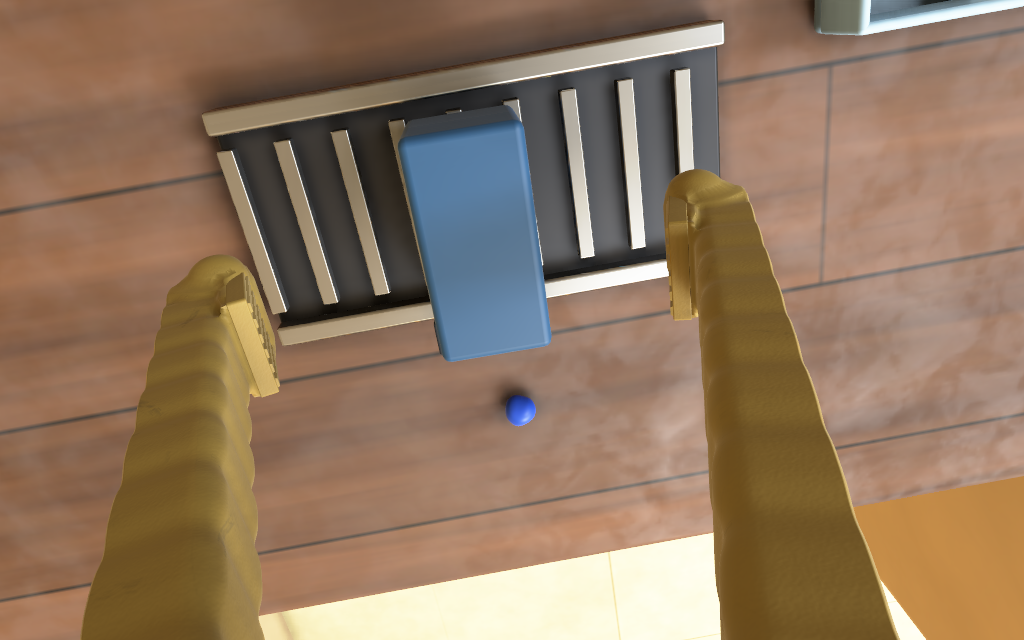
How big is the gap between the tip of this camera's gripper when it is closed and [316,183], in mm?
125

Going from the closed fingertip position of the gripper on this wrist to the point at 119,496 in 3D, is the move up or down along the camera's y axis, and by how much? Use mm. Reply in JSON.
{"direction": "down", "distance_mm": 50}

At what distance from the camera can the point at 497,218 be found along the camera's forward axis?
0.264 meters

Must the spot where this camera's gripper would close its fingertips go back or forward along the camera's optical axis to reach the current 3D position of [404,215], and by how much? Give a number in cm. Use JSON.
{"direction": "forward", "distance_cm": 9.5}

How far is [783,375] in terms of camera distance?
0.371 feet

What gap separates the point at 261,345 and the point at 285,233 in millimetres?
146

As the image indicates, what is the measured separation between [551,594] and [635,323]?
1429mm

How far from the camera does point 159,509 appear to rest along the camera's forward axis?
0.351 feet

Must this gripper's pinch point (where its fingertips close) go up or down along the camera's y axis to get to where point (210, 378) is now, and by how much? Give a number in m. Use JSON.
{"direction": "down", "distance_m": 0.033}

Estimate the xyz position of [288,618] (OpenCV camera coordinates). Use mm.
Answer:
(-547, 730, 1592)

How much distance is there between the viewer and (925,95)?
33.5cm

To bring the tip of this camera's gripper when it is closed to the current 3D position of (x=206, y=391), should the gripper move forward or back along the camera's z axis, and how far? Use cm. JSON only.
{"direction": "back", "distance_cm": 8.8}

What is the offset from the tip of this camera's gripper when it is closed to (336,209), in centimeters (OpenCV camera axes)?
(-7.1, -3.6, 9.1)

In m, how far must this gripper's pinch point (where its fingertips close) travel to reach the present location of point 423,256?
0.043

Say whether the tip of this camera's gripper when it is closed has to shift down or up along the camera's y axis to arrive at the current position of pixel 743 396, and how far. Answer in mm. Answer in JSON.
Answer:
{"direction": "down", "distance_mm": 32}

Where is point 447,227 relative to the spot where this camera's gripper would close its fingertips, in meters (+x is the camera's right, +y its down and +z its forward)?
(-0.009, -0.018, 0.032)

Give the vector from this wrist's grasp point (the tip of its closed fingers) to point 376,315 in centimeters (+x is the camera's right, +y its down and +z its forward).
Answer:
(-5.4, 1.7, 10.6)

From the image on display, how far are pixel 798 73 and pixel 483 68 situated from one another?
159 millimetres

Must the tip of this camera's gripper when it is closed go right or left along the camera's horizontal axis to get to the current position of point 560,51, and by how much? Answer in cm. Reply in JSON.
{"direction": "right", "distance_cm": 3.9}

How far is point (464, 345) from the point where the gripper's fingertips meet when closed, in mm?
63
